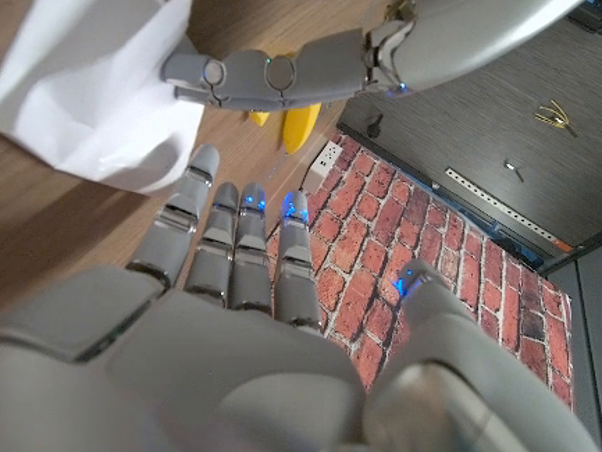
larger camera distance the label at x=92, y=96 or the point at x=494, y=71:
point at x=494, y=71
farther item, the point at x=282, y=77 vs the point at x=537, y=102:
point at x=537, y=102
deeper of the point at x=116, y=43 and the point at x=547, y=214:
point at x=547, y=214
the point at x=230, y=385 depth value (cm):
6
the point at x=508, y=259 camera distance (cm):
99
